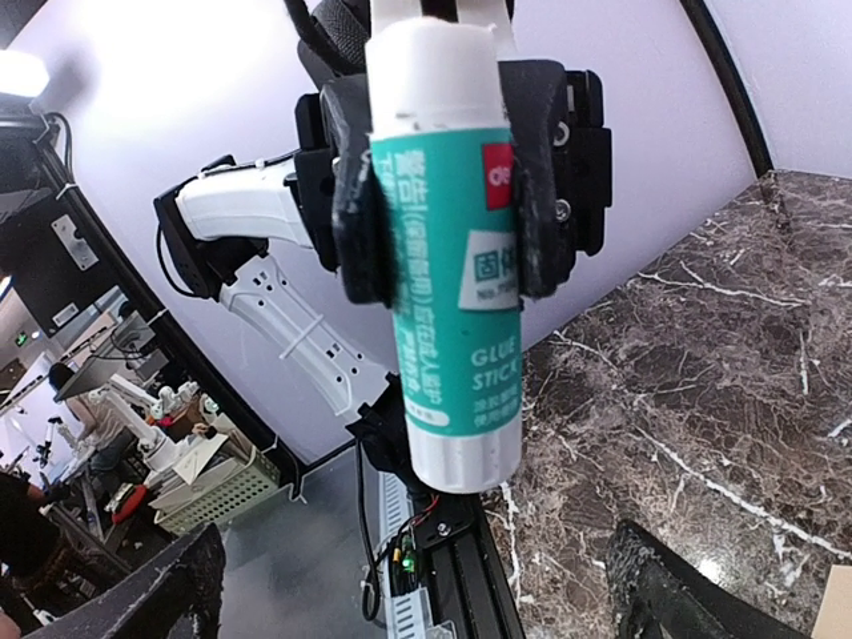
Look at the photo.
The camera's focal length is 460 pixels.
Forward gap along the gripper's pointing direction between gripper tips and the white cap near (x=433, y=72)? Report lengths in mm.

approx. 6mm

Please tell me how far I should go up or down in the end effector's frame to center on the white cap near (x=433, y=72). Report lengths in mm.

94mm up

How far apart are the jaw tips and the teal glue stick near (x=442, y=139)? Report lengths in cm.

approx. 8.4cm

